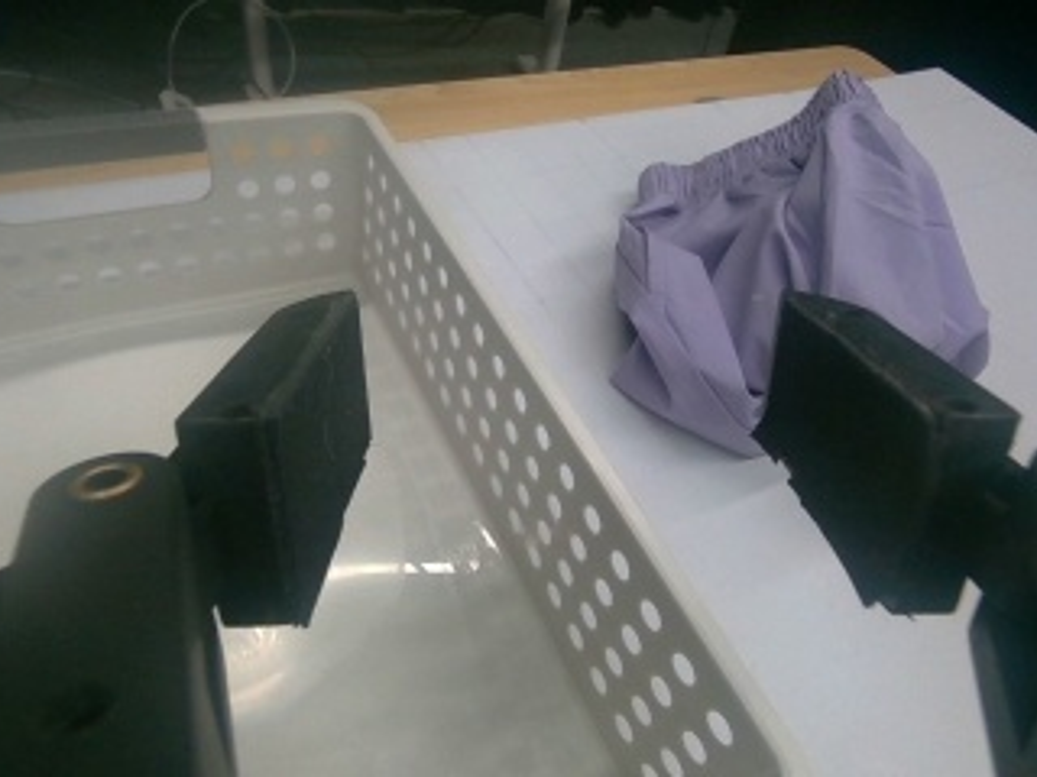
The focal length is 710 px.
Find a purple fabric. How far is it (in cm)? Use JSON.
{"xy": [805, 212], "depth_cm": 29.6}
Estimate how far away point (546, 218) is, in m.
0.400
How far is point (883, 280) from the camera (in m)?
0.266
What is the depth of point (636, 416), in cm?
31.4
